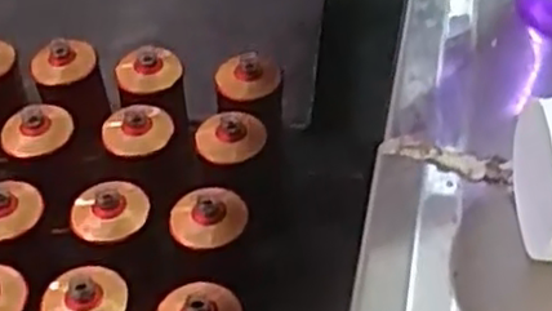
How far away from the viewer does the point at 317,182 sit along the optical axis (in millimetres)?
1178

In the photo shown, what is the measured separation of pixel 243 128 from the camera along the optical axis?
1022mm

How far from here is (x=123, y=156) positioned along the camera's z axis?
3.440ft

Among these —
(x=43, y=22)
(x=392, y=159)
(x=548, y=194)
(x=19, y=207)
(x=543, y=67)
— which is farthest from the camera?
(x=43, y=22)

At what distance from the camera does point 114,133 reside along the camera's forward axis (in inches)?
41.80

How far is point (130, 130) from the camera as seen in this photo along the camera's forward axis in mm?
1051

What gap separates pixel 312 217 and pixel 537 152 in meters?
0.760

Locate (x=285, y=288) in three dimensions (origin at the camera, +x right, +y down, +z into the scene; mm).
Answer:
(13, 168, 1093)

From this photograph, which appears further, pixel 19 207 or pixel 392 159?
pixel 19 207

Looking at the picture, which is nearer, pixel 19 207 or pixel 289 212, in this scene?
pixel 19 207

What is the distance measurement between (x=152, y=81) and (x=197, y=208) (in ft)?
0.809

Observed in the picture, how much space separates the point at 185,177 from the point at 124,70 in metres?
0.179

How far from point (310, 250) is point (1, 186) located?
39.4cm

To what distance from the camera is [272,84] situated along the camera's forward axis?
1081mm

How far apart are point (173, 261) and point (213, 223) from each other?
16.6 cm

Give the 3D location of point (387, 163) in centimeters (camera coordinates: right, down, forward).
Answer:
(5.7, 0.4, 43.3)

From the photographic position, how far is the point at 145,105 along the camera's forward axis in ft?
3.501

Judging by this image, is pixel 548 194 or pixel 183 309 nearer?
pixel 548 194

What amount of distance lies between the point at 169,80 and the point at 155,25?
0.412m

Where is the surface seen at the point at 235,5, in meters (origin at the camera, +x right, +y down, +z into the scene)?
(-0.075, -0.274, 1.543)

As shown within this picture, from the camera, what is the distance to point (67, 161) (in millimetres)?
1156

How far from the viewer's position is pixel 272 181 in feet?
3.851

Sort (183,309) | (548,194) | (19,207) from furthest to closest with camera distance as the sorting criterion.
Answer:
(19,207) > (183,309) > (548,194)
